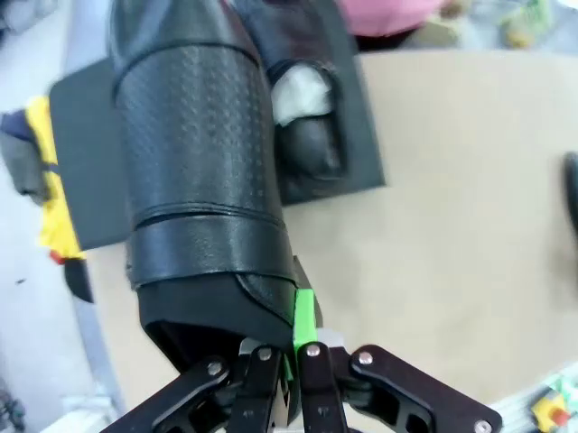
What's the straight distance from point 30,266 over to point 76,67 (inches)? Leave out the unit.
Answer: 47.0
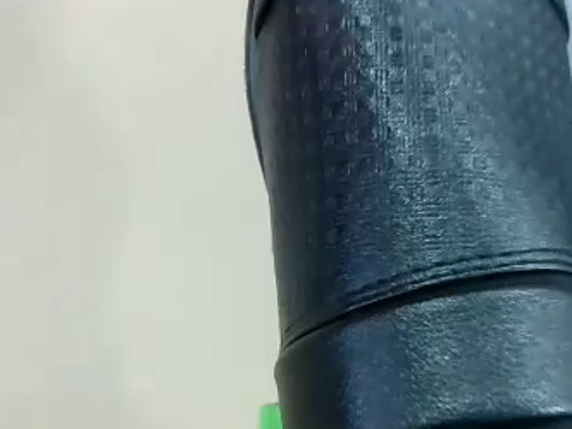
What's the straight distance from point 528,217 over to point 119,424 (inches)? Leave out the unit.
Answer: 12.8
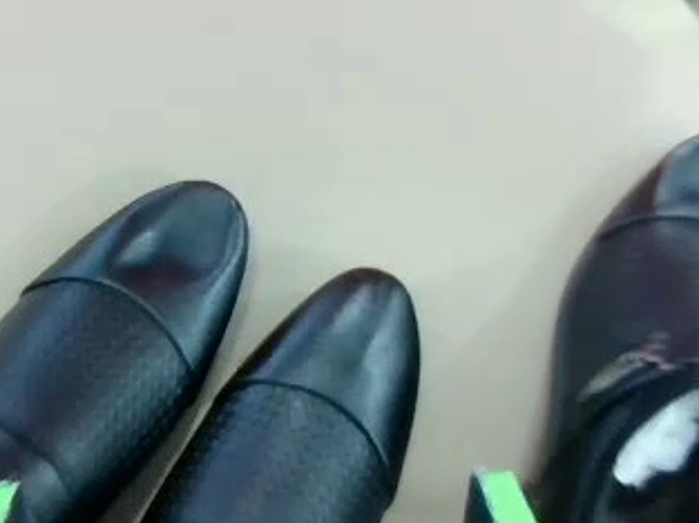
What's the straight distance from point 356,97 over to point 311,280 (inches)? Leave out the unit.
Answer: 3.7
